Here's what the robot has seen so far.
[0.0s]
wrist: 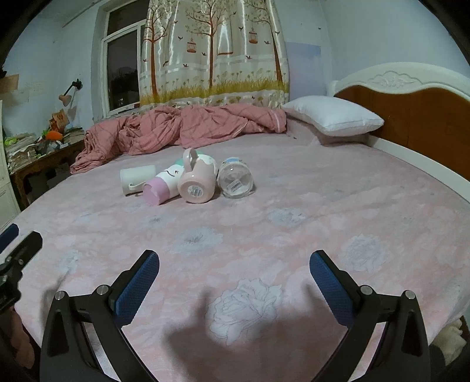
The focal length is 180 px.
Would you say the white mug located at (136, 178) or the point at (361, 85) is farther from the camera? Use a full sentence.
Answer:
In terms of distance to the camera, between the white mug located at (136, 178) and the point at (361, 85) the larger belongs to the point at (361, 85).
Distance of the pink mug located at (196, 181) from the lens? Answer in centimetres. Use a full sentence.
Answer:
The range from the camera to the pink mug located at (196, 181) is 37.1 centimetres.
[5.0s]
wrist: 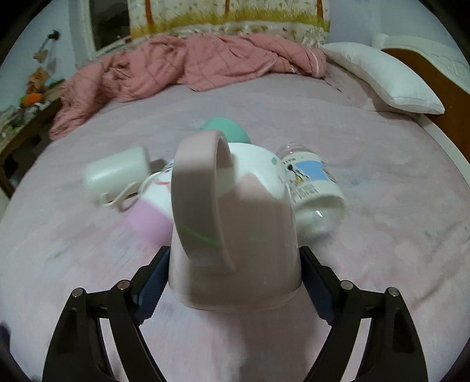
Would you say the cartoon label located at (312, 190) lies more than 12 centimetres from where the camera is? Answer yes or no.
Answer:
Yes.
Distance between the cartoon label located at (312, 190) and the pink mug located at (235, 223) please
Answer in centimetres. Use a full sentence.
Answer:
The estimated distance from the pink mug located at (235, 223) to the cartoon label located at (312, 190) is 11.2 centimetres.
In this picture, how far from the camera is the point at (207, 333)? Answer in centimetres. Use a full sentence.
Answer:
In camera coordinates, the point at (207, 333) has a depth of 14.3 centimetres.
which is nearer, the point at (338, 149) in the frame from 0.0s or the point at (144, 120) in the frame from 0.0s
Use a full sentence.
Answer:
Looking at the point at (338, 149) in the frame from 0.0s and the point at (144, 120) in the frame from 0.0s, what sits nearer the lens is the point at (338, 149) in the frame from 0.0s.
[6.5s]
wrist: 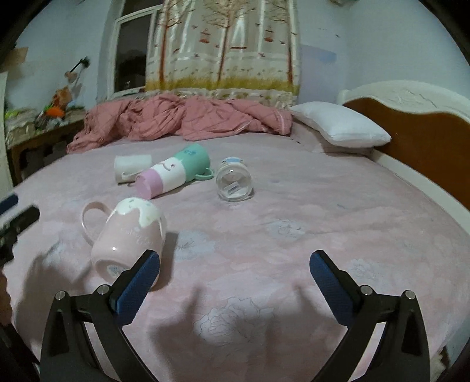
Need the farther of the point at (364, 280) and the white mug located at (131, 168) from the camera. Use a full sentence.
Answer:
Of the two, the point at (364, 280) and the white mug located at (131, 168), the farther is the white mug located at (131, 168).
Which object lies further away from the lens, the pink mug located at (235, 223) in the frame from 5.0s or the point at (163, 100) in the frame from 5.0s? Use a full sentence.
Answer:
When the pink mug located at (235, 223) in the frame from 5.0s and the point at (163, 100) in the frame from 5.0s are compared by camera distance, the farther is the point at (163, 100) in the frame from 5.0s.
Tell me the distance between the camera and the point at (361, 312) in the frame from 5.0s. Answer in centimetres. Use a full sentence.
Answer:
The distance from the camera to the point at (361, 312) in the frame from 5.0s is 4.8 centimetres.
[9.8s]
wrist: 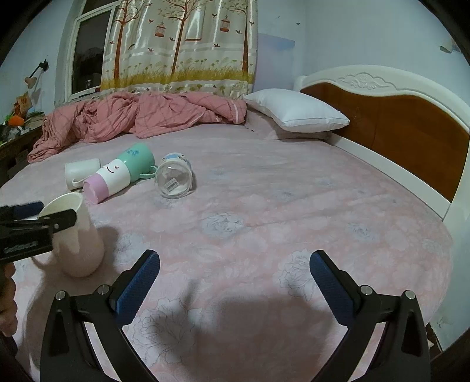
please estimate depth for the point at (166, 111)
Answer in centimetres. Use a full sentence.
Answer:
The range from the camera to the point at (166, 111) is 98.0 centimetres.
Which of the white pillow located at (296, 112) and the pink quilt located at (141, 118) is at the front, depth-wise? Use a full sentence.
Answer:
Between the white pillow located at (296, 112) and the pink quilt located at (141, 118), the one that comes first in depth is the white pillow.
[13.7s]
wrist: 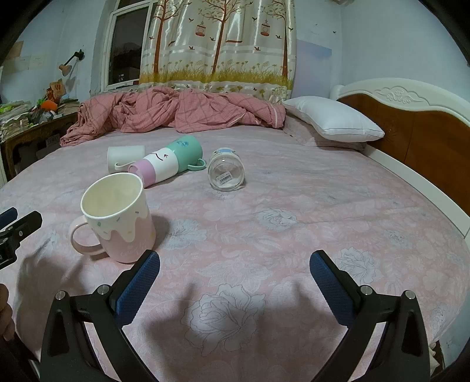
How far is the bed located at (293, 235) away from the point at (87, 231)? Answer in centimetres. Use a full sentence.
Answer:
The actual distance between the bed located at (293, 235) and the point at (87, 231) is close to 34.0 centimetres.
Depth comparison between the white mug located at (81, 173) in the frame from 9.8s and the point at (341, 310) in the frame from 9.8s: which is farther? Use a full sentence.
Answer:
Of the white mug located at (81, 173) in the frame from 9.8s and the point at (341, 310) in the frame from 9.8s, the one with the larger depth is the white mug located at (81, 173) in the frame from 9.8s.
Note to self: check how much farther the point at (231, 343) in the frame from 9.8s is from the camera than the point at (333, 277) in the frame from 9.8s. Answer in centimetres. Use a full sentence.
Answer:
Seen from the camera, the point at (231, 343) in the frame from 9.8s lies further off than the point at (333, 277) in the frame from 9.8s by about 5.6 centimetres.
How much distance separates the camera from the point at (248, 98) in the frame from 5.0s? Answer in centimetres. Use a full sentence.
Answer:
Relative to the camera, the point at (248, 98) in the frame from 5.0s sits at a depth of 51.5 centimetres.
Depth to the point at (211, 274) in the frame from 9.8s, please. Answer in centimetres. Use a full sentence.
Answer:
The point at (211, 274) in the frame from 9.8s appears at a camera distance of 20.5 centimetres.
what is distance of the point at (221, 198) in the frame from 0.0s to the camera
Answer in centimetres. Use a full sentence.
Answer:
The point at (221, 198) in the frame from 0.0s appears at a camera distance of 41.3 centimetres.
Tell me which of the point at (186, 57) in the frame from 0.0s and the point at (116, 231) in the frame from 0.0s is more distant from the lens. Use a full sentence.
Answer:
Comparing how far the point at (186, 57) in the frame from 0.0s and the point at (116, 231) in the frame from 0.0s are from the camera, the farther is the point at (186, 57) in the frame from 0.0s.
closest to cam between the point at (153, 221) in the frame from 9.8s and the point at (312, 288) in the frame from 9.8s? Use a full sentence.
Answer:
Of the point at (153, 221) in the frame from 9.8s and the point at (312, 288) in the frame from 9.8s, the lower depth value goes to the point at (312, 288) in the frame from 9.8s.
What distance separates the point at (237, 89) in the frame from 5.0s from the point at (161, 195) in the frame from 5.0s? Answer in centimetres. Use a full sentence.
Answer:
As the crow flies, the point at (237, 89) in the frame from 5.0s to the point at (161, 195) in the frame from 5.0s is 57.9 centimetres.
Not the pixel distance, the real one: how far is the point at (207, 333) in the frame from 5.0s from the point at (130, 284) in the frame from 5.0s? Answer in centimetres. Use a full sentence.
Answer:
The point at (130, 284) in the frame from 5.0s lies at a distance from the point at (207, 333) in the frame from 5.0s of about 12.2 centimetres.
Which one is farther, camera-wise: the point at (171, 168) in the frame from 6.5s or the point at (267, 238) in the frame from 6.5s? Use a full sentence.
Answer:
As for the point at (171, 168) in the frame from 6.5s and the point at (267, 238) in the frame from 6.5s, the farther away is the point at (171, 168) in the frame from 6.5s.
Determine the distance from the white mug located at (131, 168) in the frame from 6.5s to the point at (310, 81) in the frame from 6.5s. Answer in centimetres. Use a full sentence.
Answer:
Measured point to point, the white mug located at (131, 168) in the frame from 6.5s and the point at (310, 81) in the frame from 6.5s are 146.4 centimetres apart.
